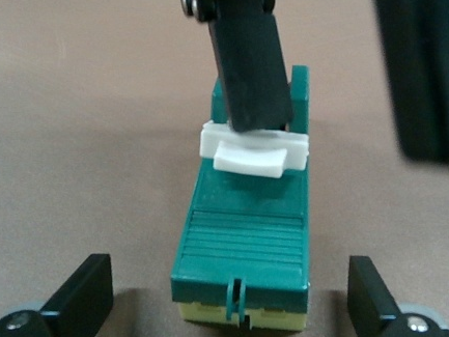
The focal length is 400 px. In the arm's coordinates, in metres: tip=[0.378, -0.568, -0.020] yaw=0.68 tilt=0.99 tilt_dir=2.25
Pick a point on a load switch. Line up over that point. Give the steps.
Load switch: pixel (247, 227)
Going straight down, the gripper lands at: (230, 279)
Offset right in the image ~ 0.008 m
Offset up in the image ~ -0.005 m (as if seen from straight overhead; perspective puts the point's pixel above the landing spot)
Image right, in the arm's axes = (cos(yaw), sin(yaw)) = (cos(0.68), sin(0.68)) = (0.778, 0.629)
Image up, in the arm's axes = (-sin(yaw), cos(yaw)) = (-0.629, 0.778)
Move = offset right * image right + offset up * image up = 0.008 * (0.778, 0.629) + (-0.005) * (-0.629, 0.778) = (0.009, 0.001) m
Goal = tip + move = (0.378, -0.568) + (0.009, 0.001) = (0.387, -0.567) m
Distance to move = sqrt(0.009**2 + 0.001**2) = 0.009 m
Lined up to begin with (within 0.02 m)? 0.009 < 0.02, so yes
